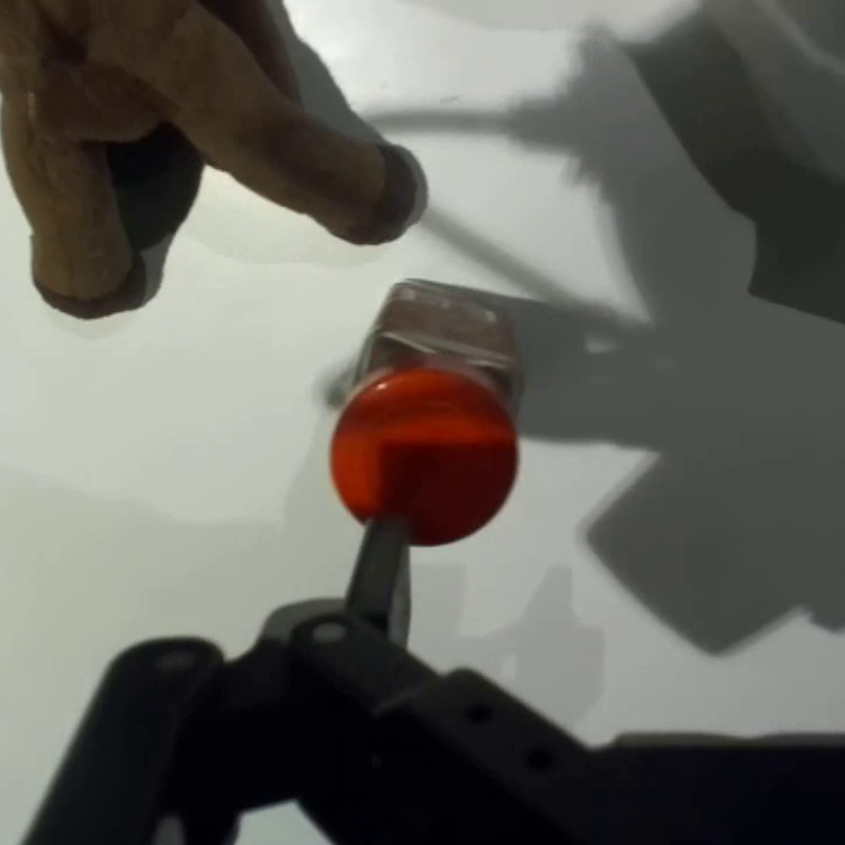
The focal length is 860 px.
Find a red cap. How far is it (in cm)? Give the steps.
Pixel: (423, 438)
Opposite edges: (341, 417), (510, 490)
Size in pixels = sqrt((510 - 341)**2 + (490 - 417)**2) = 184 px
Actual size ~ 4.2 cm
Depth = focal length * actual size / size in pixels = 860 * 4.2 / 184 = 19.6 cm
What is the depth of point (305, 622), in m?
0.116
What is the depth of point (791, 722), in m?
0.363
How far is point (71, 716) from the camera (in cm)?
35.3
